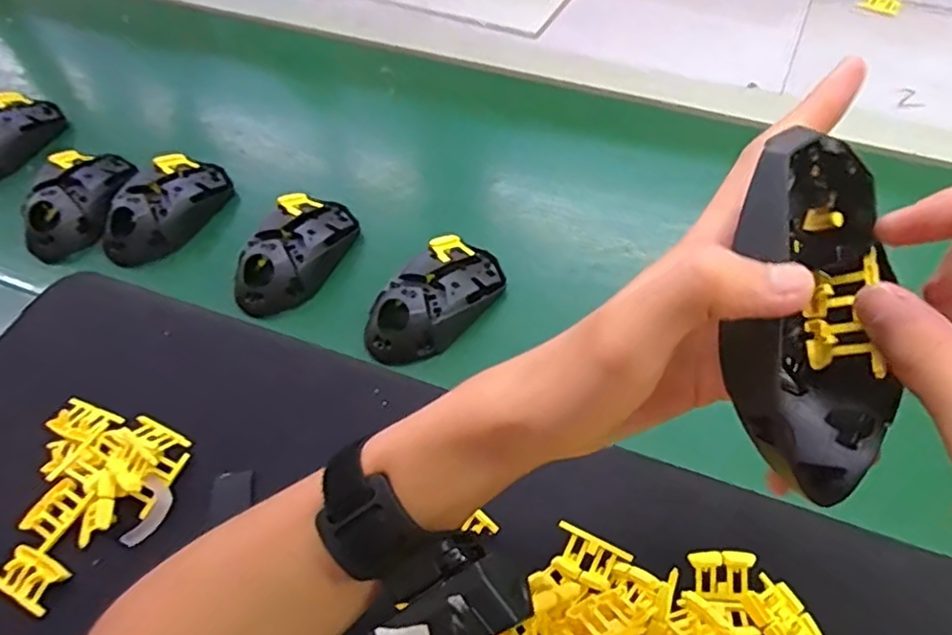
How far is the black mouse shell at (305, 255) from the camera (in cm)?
50.5
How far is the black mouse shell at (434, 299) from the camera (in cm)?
47.2
